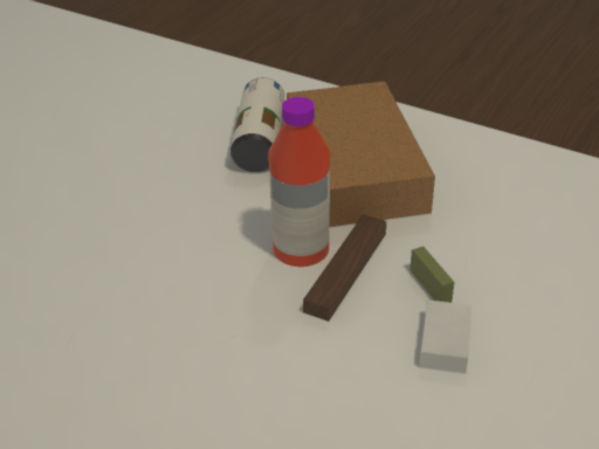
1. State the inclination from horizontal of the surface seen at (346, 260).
0 degrees.
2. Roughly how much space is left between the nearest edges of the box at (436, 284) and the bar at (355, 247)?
4 cm.
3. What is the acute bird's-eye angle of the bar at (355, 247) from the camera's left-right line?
64 degrees.
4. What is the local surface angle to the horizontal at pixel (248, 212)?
0 degrees.
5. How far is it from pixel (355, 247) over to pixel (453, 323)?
14 cm.
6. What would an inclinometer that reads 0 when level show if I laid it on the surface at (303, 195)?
90 degrees.
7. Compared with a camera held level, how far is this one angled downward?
39 degrees.
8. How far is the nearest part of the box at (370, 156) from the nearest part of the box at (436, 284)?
8 cm.
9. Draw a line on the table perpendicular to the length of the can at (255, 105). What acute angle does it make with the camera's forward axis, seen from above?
86 degrees.
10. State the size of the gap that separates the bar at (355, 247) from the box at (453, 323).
8 cm.
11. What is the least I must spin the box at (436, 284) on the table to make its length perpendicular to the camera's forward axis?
66 degrees.
